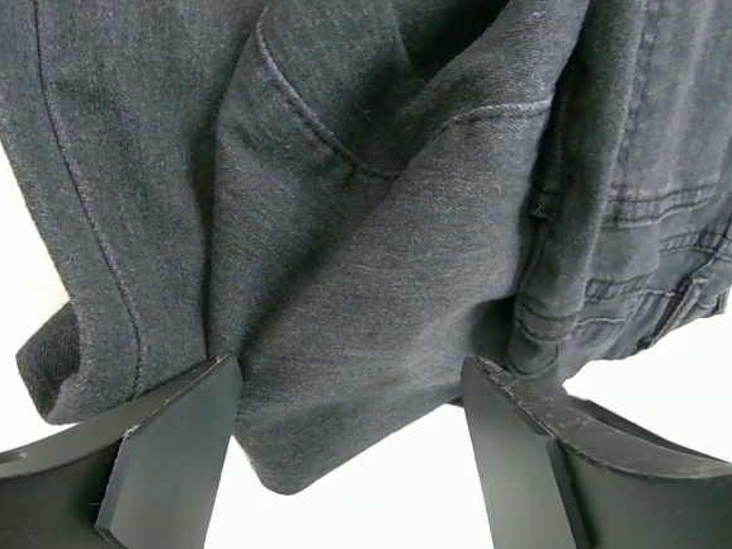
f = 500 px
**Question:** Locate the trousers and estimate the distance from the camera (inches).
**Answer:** <339, 255>, 5.2 inches

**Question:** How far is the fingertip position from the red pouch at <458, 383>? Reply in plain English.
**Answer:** I'd need a view that shows the red pouch, and this one doesn't.

